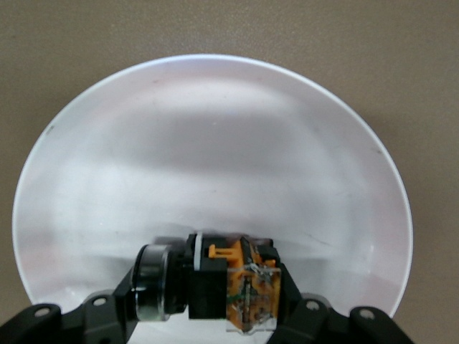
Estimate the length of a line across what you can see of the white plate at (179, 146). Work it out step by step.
Real span ≈ 17.1 cm
Opposite edges: (19, 181), (402, 185)
Apparent span = √((402 - 19)² + (185 - 181)²) = 383 px
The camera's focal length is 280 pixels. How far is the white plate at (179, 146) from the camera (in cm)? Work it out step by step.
Distance from the camera = focal length × real span / apparent span = 280 × 17.1 / 383 = 12.5 cm
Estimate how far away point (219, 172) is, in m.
0.137
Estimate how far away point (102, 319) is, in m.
0.101
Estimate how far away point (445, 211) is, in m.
0.141
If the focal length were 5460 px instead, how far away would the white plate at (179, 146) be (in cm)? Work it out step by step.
Distance from the camera = focal length × real span / apparent span = 5460 × 17.1 / 383 = 243.8 cm
